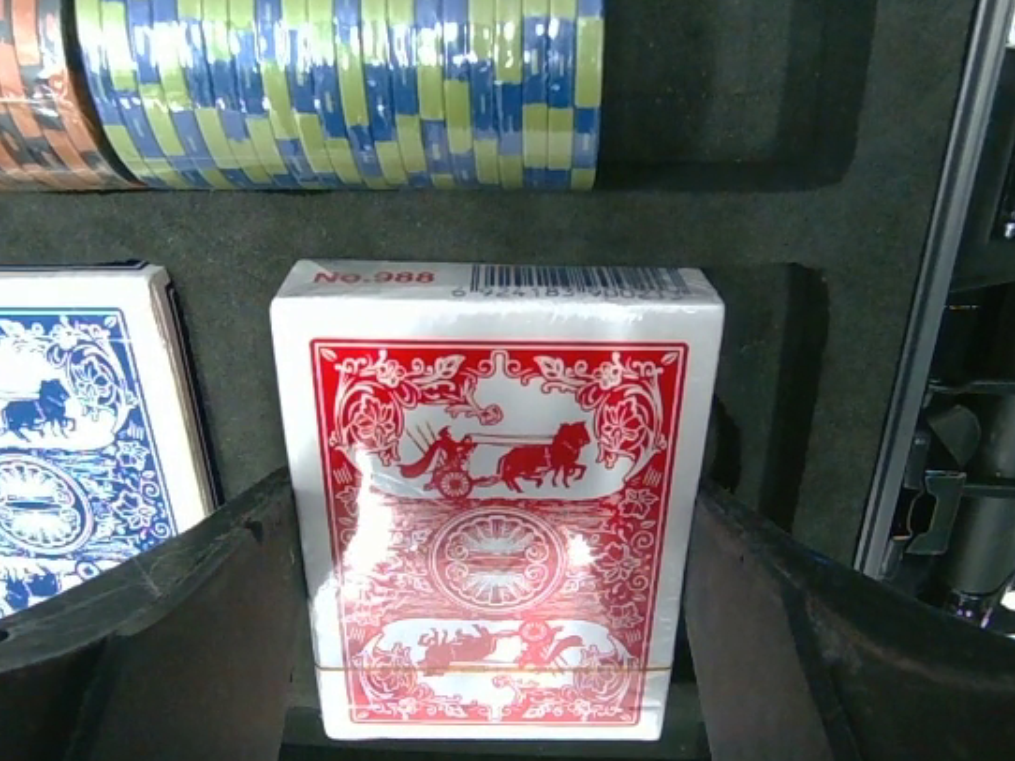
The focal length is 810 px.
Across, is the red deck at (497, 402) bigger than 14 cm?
No.

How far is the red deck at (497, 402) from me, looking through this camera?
4.7 in.

